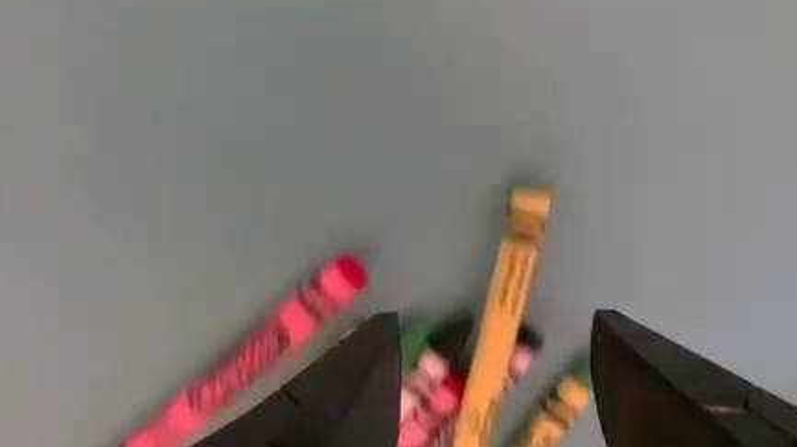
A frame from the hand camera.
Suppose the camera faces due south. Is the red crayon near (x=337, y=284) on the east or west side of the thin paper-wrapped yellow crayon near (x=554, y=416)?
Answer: east
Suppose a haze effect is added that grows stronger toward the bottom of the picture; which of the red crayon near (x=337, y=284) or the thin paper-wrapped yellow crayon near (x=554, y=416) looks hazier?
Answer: the thin paper-wrapped yellow crayon
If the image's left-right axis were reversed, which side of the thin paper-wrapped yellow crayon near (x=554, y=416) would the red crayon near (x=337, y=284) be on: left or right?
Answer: right
